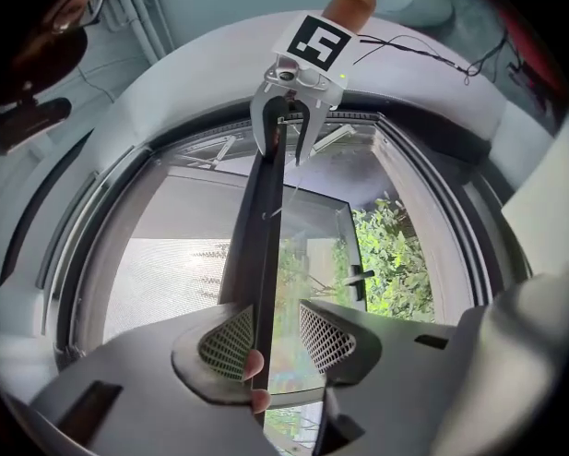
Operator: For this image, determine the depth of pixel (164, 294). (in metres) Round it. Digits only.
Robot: 0.26
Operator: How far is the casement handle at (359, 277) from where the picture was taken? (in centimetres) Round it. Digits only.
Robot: 35
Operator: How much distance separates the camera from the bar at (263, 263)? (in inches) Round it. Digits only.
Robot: 5
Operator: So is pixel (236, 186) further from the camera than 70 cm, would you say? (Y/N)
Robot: N.
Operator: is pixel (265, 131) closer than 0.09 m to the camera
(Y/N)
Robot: N.
